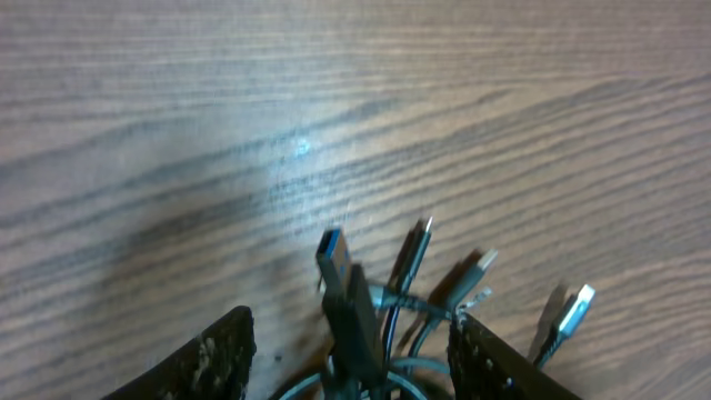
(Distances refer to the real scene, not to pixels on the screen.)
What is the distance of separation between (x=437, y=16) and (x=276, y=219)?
5.26 inches

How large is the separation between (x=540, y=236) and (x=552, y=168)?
1.59 inches

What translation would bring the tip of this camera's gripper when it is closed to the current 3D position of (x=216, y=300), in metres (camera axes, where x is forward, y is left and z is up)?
(0.053, 0.057, -0.007)

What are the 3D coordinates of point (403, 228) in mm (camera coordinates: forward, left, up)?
(177, -23, -13)

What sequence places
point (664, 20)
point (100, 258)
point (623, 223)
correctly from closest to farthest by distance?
point (100, 258) < point (623, 223) < point (664, 20)

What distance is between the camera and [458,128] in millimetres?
189

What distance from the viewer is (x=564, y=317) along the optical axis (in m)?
0.204

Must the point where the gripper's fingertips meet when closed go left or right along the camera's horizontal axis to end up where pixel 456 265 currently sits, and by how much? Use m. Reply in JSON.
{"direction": "right", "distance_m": 0.052}

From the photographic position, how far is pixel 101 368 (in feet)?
0.440

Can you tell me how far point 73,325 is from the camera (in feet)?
0.433

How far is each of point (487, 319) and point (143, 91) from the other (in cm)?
19.3

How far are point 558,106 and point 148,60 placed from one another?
214 mm

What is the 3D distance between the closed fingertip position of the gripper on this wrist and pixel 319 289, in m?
0.068

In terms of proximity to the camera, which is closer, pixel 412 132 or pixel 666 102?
pixel 412 132

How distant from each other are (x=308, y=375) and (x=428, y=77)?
154 mm

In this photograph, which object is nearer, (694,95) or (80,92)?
(80,92)

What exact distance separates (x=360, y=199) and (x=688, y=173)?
0.242 meters

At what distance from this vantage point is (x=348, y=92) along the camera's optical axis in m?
0.170

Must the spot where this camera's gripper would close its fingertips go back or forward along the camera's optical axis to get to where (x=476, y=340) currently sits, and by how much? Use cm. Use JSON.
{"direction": "back", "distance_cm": 1.8}

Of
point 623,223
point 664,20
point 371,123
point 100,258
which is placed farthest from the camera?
point 664,20

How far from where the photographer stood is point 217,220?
149mm

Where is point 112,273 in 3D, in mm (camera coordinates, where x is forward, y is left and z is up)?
(137, 93, -28)

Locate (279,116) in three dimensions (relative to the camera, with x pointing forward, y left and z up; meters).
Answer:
(0.159, 0.034, 0.037)

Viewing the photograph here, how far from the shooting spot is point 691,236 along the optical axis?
24.6 cm

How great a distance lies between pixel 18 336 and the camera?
0.416ft

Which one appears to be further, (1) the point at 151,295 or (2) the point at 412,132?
(2) the point at 412,132

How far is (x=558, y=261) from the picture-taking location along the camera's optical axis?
20.7 cm
